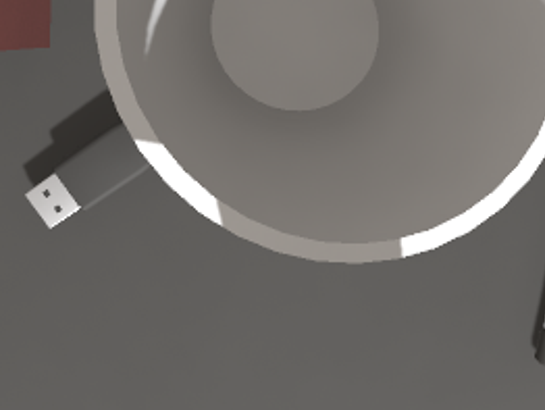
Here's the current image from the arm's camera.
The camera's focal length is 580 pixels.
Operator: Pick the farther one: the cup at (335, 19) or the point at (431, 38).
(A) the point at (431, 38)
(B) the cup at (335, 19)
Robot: (B) the cup at (335, 19)
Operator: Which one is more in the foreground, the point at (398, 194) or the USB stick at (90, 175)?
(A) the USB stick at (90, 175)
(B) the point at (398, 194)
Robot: (B) the point at (398, 194)
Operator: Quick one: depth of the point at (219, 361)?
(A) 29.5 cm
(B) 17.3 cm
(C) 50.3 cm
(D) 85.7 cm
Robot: (B) 17.3 cm
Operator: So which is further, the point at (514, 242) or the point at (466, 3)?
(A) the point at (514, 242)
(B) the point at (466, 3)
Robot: (A) the point at (514, 242)
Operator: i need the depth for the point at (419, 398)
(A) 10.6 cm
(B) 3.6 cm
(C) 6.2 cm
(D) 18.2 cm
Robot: (D) 18.2 cm
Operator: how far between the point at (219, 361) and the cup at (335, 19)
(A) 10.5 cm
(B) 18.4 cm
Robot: (A) 10.5 cm
